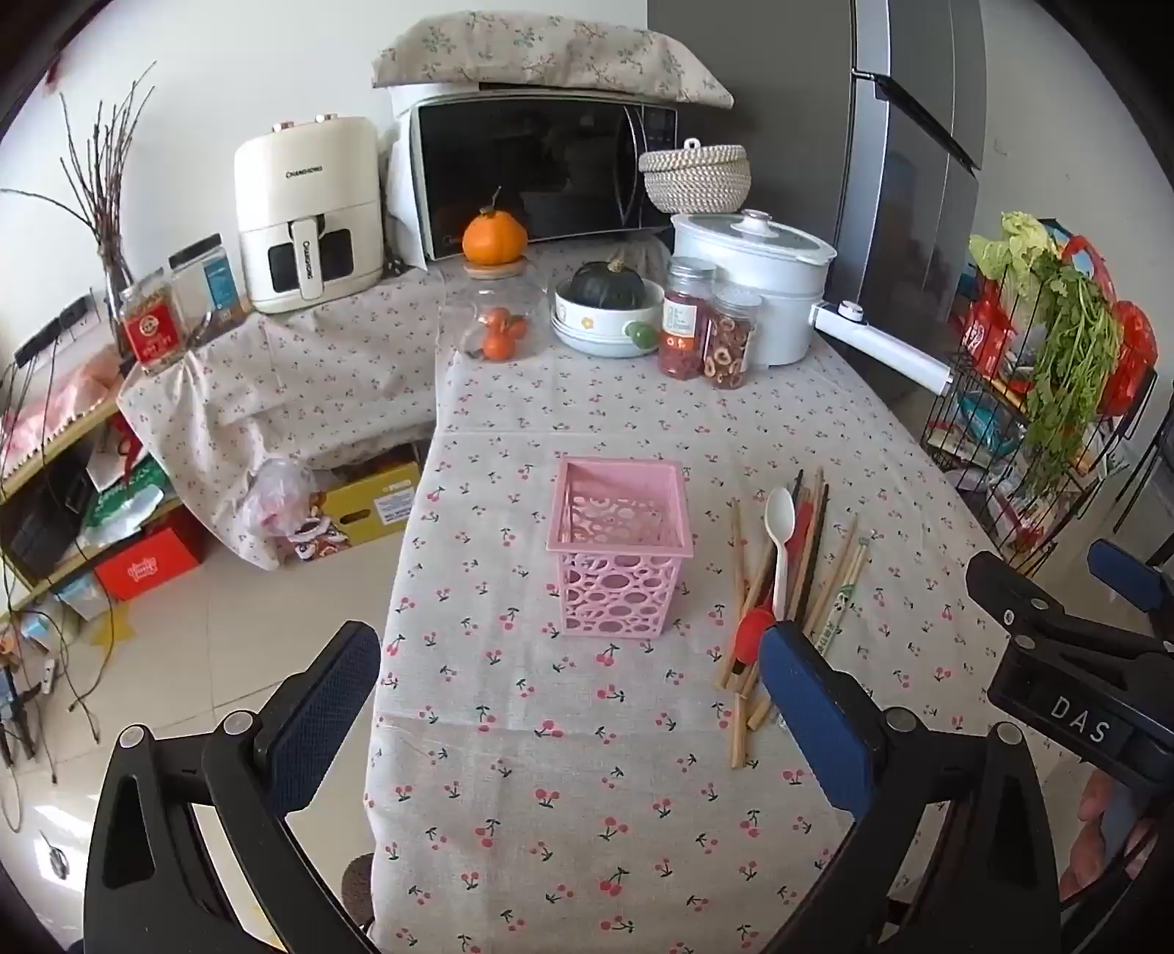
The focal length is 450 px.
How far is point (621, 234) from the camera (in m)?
0.755
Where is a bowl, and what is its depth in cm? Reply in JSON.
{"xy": [580, 319], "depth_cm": 54.9}
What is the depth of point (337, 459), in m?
0.663
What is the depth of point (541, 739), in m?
0.250
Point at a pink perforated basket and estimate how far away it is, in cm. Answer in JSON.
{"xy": [633, 577], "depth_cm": 25.4}
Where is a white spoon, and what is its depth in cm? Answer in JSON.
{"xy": [780, 508], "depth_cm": 36.6}
